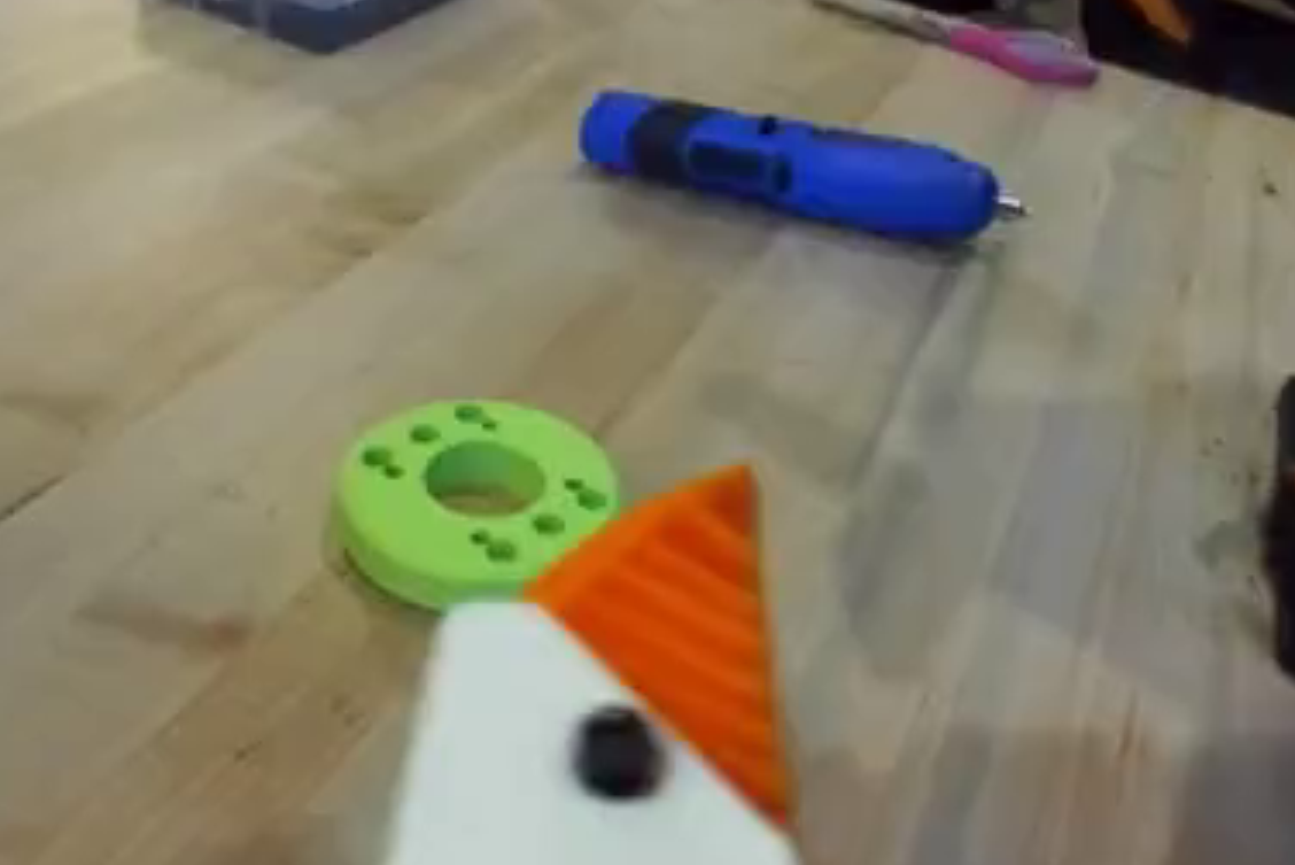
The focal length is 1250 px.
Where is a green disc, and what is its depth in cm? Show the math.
Position in the image: (473, 473)
Endpoints: (337, 521), (613, 478)
Apparent size = √((613 − 337)² + (521 − 478)²) = 279 px
Actual size ≈ 8.7 cm
Depth = focal length × actual size / apparent size = 1250 × 8.7 / 279 = 39.0 cm
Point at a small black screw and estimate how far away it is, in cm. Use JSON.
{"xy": [618, 759], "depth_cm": 10.6}
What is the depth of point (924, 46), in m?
0.875
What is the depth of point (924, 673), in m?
0.397
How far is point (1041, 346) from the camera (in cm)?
57.3
